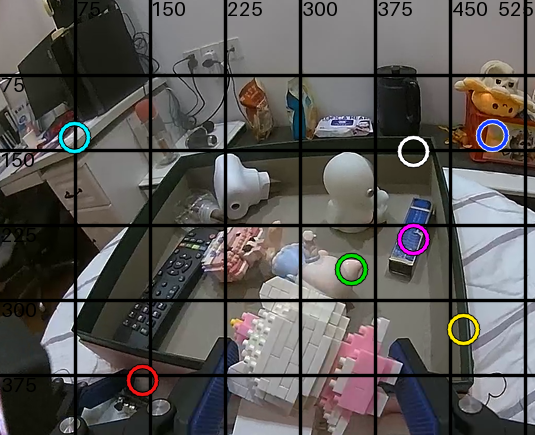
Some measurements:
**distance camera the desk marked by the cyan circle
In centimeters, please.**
92.2 centimetres

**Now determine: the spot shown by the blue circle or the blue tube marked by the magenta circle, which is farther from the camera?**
the spot shown by the blue circle

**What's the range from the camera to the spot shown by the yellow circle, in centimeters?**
13.7 centimetres

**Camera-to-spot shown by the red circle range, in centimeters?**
22.4 centimetres

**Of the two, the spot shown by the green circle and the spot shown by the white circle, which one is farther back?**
the spot shown by the white circle

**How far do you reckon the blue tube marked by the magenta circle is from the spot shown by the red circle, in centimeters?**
24.8 centimetres

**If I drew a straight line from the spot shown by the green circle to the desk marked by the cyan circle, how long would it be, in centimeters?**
106.0 centimetres

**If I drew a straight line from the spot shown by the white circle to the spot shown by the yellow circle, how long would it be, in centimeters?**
19.4 centimetres

